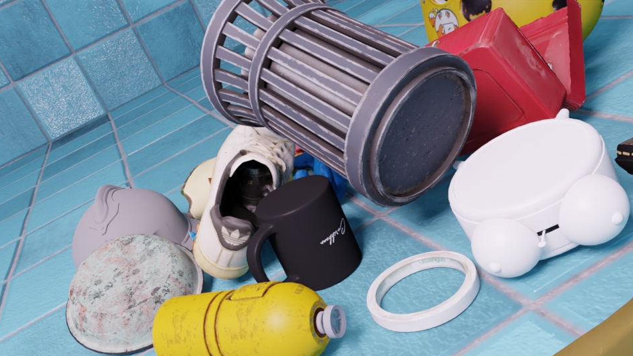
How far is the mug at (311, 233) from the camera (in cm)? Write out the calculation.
Endpoints: (246, 252), (362, 252)
Actual size ~ 11.1 cm
Size in pixels = 362 - 246 = 116 px
Focal length ~ 610 px
Depth = focal length * actual size / size in pixels = 610 * 11.1 / 116 = 58.4 cm
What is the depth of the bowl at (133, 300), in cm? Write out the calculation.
Endpoints: (69, 290), (202, 290)
Actual size ~ 14.5 cm
Size in pixels = 202 - 69 = 133 px
Depth = focal length * actual size / size in pixels = 610 * 14.5 / 133 = 66.5 cm
